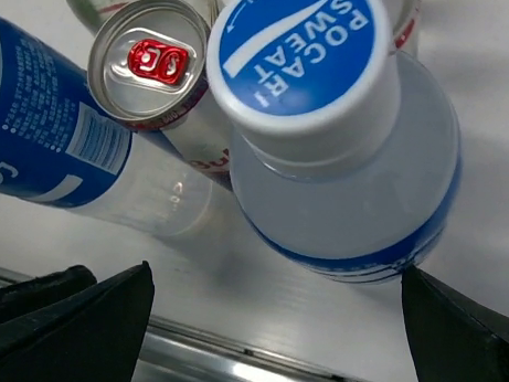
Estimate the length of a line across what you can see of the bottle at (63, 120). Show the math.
True size ≈ 5.8 cm
Edges: (38, 202), (79, 69)
Size in pixels = √((79 − 38)² + (202 − 69)²) = 139 px
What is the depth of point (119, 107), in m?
0.165
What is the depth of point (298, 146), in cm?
6.9
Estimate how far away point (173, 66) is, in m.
0.159
